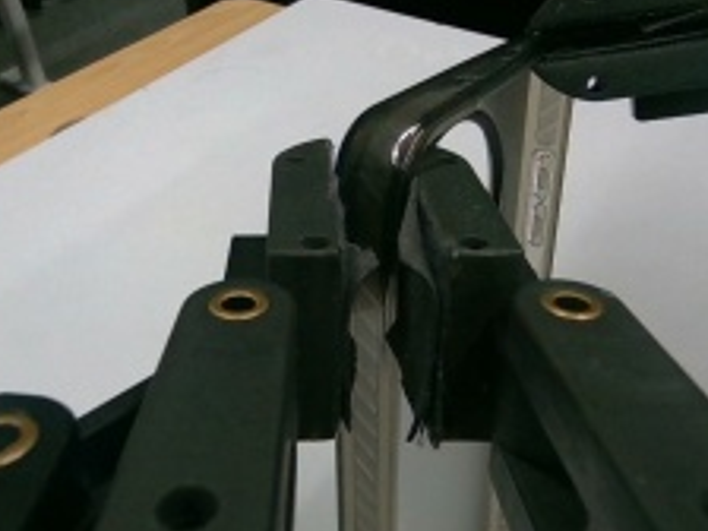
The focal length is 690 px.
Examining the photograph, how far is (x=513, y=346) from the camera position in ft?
0.25

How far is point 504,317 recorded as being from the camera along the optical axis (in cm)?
7.9

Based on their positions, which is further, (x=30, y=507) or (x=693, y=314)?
(x=693, y=314)

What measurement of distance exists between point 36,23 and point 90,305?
212.8 centimetres

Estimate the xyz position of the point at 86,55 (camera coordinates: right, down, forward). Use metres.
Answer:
(-0.778, -0.611, 1.922)

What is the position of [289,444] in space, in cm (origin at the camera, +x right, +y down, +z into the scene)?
(-0.6, 1.6, 6.1)

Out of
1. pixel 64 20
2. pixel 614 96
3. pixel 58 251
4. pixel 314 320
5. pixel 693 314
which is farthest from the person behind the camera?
pixel 64 20

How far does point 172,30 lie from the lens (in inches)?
23.21

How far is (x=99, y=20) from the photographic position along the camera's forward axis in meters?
2.10

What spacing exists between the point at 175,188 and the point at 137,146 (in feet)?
0.18

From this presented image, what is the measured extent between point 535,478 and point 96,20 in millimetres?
2330

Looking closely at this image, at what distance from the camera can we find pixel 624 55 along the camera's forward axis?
0.12 m

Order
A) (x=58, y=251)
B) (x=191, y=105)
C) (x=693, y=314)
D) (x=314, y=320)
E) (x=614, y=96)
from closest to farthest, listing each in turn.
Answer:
1. (x=314, y=320)
2. (x=614, y=96)
3. (x=693, y=314)
4. (x=58, y=251)
5. (x=191, y=105)

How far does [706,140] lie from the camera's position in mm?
410

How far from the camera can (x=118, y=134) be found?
1.411ft

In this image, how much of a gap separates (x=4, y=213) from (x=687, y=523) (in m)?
0.39

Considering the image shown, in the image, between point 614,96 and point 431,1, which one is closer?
point 614,96

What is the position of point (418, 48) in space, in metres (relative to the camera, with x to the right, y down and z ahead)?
(0.047, -0.161, 0.504)

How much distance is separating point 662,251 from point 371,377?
28.6cm

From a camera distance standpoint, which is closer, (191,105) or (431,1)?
(191,105)

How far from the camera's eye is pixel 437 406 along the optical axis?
3.43 inches

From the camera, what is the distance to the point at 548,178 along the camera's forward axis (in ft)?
0.45
